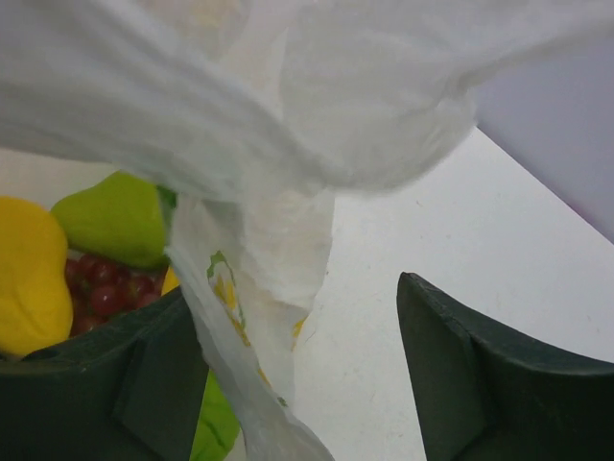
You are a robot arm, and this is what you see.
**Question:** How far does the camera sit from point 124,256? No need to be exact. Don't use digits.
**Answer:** Two hundred fifty-one millimetres

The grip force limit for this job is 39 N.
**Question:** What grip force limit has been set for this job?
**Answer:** The grip force limit is 39 N.

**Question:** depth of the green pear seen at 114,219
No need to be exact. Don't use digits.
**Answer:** Two hundred forty-nine millimetres

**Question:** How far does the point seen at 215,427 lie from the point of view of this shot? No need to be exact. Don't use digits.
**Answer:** Two hundred thirteen millimetres

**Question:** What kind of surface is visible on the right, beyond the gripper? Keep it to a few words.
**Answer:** A plain, pale grey-white surface

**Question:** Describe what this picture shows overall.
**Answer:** A thin, whitish plastic bag or sheet hangs close to the camera and blocks much of the view. Behind it on the left are yellow and green fruit-like items and a cluster of dark red grapes. Two dark gripper fingers reach in from the bottom of the picture.

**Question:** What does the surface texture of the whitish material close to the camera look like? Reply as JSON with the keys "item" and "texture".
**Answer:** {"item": "whitish plastic material", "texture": "thin, creased and slightly see-through"}

